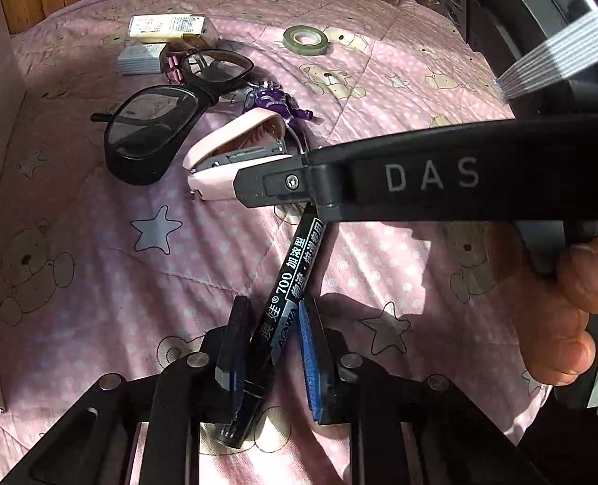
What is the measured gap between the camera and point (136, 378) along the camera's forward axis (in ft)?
0.328

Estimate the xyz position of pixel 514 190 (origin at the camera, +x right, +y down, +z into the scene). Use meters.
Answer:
(0.039, -0.009, 0.041)

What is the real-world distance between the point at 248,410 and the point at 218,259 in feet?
0.234

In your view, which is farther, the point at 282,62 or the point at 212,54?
the point at 282,62

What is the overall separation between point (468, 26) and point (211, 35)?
0.222 metres

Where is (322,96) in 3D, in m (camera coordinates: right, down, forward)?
(0.021, -0.119, 0.215)

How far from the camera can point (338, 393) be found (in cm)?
7.1

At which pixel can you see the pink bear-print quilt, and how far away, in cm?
(391, 67), 28.7 cm

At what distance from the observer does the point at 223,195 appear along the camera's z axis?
14.2 centimetres

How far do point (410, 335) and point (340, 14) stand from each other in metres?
0.478

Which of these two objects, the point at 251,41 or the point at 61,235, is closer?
the point at 61,235

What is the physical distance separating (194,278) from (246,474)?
0.304 ft

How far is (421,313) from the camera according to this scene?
0.468ft

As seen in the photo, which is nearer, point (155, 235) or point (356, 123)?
point (155, 235)

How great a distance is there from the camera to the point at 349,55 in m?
0.267

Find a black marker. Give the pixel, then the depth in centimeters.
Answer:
[290, 269], 12.9 centimeters

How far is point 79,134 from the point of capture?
6.07 inches

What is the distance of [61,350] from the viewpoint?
0.311ft

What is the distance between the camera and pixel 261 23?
0.286 meters
